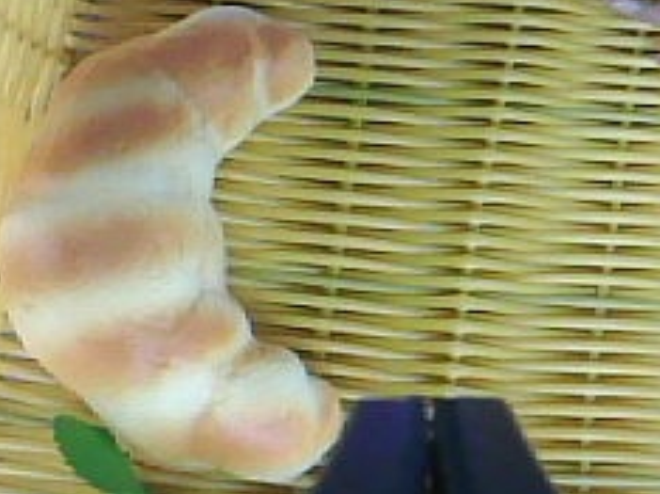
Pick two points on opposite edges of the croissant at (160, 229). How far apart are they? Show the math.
Physical size ≈ 9.9 cm
Edge pixels: (147, 37), (178, 468)
Apparent size = sqrt((178 - 147)^2 + (468 - 37)^2) = 432 px
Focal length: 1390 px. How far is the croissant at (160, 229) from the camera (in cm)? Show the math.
Depth = focal length * physical size / apparent size = 1390 * 9.9 / 432 = 31.9 cm
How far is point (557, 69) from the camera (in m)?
0.361
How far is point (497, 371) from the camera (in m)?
0.337
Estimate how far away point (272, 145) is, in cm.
34.5
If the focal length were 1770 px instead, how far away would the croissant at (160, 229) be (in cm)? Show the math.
Depth = focal length * physical size / apparent size = 1770 * 9.9 / 432 = 40.6 cm
